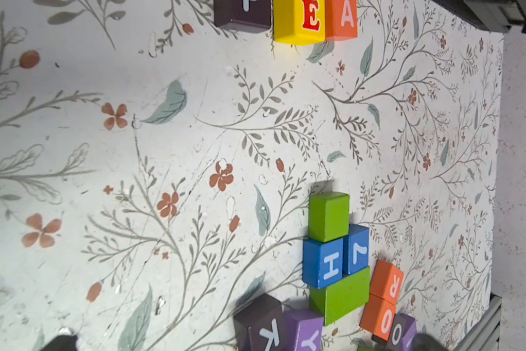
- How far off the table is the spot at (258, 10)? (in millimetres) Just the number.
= 15
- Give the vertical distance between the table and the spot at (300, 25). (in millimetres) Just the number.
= 20
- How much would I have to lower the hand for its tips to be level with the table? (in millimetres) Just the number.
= 100
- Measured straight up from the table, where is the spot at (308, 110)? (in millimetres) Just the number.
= 0
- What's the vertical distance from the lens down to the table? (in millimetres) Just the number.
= 169
